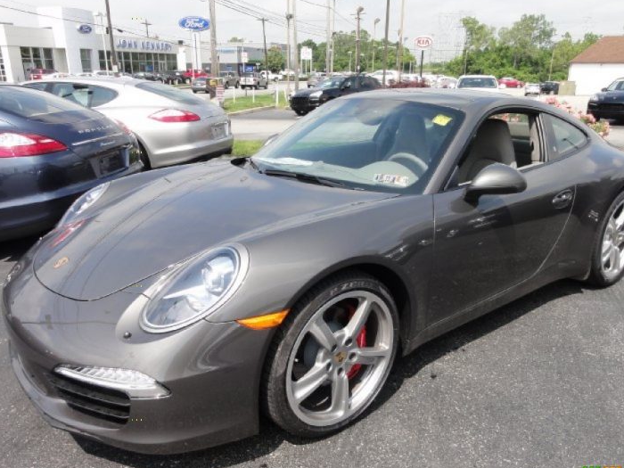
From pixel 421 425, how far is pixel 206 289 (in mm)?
1139

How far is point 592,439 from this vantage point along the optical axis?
2.15m

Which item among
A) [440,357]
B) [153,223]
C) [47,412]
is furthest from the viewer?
[440,357]

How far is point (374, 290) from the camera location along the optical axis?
216cm

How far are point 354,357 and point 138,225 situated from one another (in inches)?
43.8

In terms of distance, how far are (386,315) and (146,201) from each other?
4.34ft

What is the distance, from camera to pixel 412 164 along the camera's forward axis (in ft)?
8.70

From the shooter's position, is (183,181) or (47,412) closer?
(47,412)

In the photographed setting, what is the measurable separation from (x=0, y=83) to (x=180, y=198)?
3433mm

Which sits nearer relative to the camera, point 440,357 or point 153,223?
point 153,223

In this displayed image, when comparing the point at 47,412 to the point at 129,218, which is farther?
the point at 129,218

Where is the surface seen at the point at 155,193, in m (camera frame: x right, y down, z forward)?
(-0.82, -0.21, 2.70)

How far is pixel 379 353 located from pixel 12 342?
4.97 ft

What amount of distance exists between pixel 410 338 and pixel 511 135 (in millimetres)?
1465

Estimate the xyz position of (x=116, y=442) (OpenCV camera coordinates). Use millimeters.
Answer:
(-672, 716, 1756)

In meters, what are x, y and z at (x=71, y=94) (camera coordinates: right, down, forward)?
(-3.22, -1.86, 6.92)

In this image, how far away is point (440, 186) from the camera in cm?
248

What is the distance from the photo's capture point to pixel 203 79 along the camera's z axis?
146ft

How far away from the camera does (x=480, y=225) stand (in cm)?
254

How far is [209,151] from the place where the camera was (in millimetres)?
6838

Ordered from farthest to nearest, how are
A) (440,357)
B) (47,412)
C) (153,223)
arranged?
(440,357) → (153,223) → (47,412)

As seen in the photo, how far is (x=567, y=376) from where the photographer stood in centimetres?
262

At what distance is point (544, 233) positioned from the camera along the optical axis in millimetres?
2950
